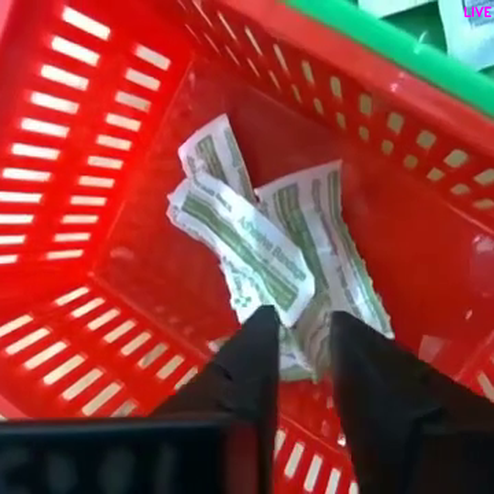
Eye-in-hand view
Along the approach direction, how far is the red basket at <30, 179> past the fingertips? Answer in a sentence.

Ignoring sideways offset, the red basket at <30, 179> is ahead of the fingertips along the approach axis by 0.025 metres.

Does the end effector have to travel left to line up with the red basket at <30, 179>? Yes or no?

Yes.

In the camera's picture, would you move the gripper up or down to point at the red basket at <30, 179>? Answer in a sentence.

In the wrist camera frame, the gripper points at the red basket at <30, 179> by going up.

